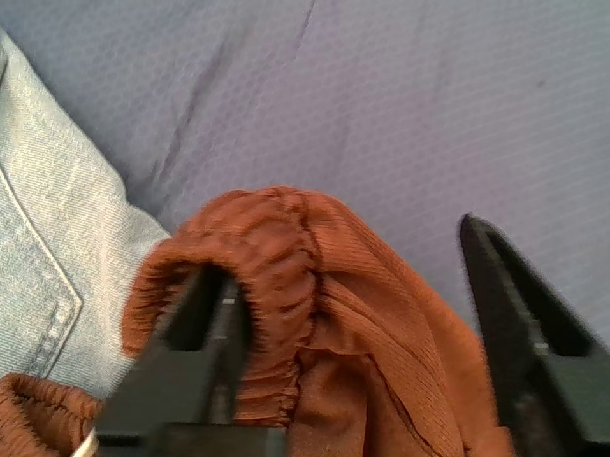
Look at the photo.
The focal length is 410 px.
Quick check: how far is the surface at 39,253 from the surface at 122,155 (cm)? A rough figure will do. 6
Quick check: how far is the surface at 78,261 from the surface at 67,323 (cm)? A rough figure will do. 3
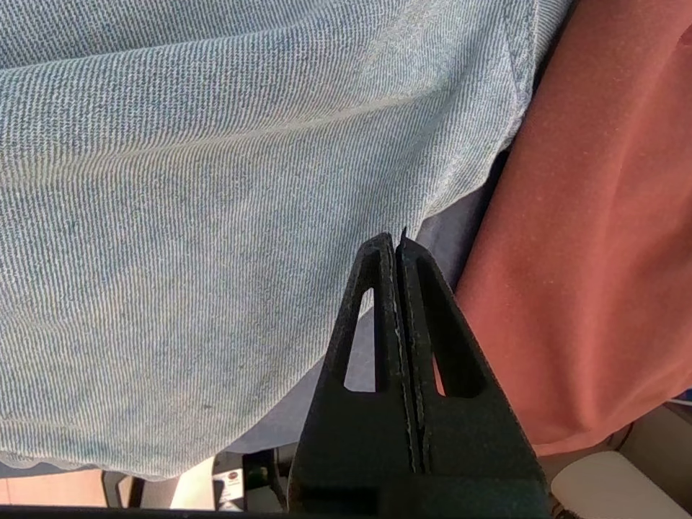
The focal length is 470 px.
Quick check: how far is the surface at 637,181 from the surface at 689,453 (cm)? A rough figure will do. 138
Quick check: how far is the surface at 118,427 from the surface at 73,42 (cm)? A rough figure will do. 13
